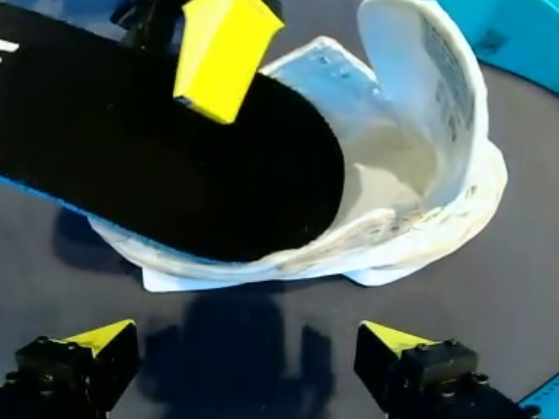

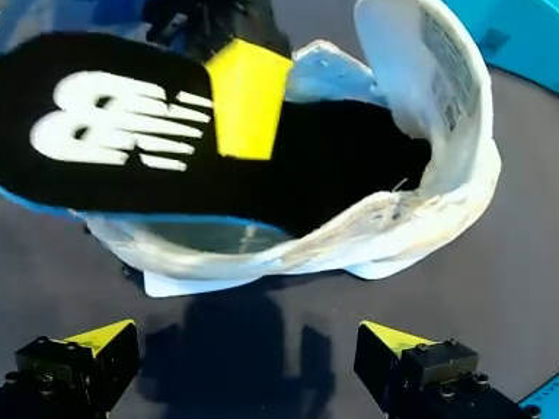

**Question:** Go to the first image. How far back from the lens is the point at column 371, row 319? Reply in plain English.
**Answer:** The distance from the camera to the point at column 371, row 319 is 20.7cm.

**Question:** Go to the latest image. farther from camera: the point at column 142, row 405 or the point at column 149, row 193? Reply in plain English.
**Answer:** For the point at column 142, row 405 versus the point at column 149, row 193, the deeper object is the point at column 142, row 405.

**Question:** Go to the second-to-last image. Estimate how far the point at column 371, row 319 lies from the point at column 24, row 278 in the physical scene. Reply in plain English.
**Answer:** Measured in 3D, the distance from the point at column 24, row 278 to the point at column 371, row 319 is 27.4cm.

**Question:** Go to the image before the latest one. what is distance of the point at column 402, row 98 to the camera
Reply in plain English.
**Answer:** The z-distance from the camera to the point at column 402, row 98 is 12.7cm.

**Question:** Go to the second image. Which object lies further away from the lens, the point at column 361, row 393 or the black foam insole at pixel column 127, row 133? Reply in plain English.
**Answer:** Out of the point at column 361, row 393 and the black foam insole at pixel column 127, row 133, the one further from the camera is the point at column 361, row 393.

